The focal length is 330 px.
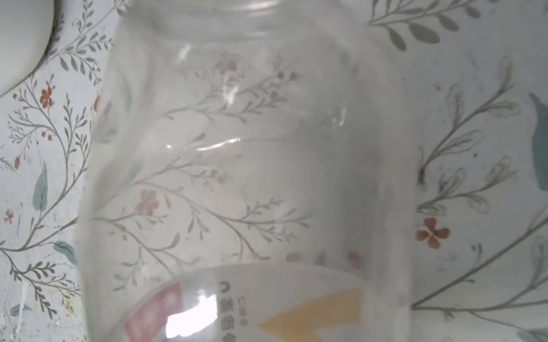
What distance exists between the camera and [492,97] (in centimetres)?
13.4

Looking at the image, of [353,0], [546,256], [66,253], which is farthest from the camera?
[66,253]

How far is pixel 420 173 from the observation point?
141 millimetres

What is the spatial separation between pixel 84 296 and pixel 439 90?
0.227 meters

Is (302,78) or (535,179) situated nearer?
(535,179)

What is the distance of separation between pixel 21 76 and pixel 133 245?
132mm

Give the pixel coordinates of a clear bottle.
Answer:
(251, 196)

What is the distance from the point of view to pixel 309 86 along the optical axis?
158 mm

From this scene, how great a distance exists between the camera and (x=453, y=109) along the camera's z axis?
138 mm

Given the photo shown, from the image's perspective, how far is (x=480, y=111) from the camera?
135 millimetres

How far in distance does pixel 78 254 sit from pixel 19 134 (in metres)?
0.095

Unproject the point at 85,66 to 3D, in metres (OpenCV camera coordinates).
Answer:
(-0.119, -0.061, 0.211)

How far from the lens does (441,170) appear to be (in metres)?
0.138

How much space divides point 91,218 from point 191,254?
0.245ft

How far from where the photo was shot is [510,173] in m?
0.130

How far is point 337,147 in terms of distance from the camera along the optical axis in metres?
0.152

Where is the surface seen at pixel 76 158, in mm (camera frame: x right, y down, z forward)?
(-127, -7, 210)

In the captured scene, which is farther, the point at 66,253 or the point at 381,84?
the point at 66,253
